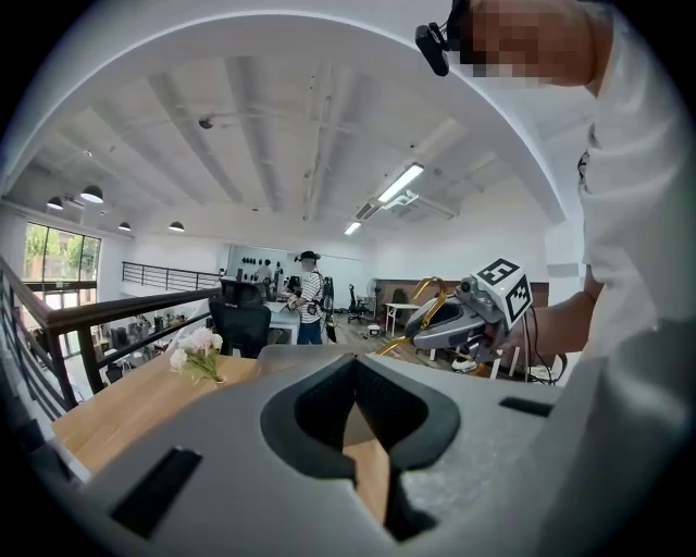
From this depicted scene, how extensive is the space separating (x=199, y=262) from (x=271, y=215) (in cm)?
312.4

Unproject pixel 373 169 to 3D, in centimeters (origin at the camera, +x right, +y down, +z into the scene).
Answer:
(48.3, -213.6, 291.2)

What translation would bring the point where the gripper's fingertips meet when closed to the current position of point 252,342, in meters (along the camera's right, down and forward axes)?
(-0.711, 0.428, 0.943)

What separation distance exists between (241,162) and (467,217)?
508.3cm

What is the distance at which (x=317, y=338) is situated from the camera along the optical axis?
192.0 cm

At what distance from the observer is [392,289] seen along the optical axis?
17.159 feet

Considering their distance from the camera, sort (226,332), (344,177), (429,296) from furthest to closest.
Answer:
(429,296) → (344,177) → (226,332)

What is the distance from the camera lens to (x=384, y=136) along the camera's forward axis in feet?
6.716

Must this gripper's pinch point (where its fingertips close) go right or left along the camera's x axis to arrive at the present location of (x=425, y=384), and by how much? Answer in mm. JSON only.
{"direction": "right", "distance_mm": 25}

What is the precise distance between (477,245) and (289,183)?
4.512 meters

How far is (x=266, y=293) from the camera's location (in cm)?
300.6

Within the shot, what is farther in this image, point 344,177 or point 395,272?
point 395,272

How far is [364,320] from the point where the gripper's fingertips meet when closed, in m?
5.387

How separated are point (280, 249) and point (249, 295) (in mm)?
4835

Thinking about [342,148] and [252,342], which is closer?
[252,342]

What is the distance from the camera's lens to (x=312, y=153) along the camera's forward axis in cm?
246.8

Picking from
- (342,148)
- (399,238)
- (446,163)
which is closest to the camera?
(446,163)

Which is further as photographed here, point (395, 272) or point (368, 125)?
point (395, 272)

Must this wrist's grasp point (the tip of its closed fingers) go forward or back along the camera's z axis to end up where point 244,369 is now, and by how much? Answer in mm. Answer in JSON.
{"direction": "forward", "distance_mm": 559}

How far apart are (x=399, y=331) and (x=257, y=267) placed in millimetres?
5265

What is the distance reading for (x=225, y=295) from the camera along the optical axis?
968 mm

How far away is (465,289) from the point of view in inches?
8.83

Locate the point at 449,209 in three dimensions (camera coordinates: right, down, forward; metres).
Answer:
(2.087, -1.395, 2.970)

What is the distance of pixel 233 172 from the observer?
3.321 metres

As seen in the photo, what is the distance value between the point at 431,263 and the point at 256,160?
455.3 cm

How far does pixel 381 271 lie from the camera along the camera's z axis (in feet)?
19.420

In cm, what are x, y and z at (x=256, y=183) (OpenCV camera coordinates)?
(-257.6, -258.1, 383.6)
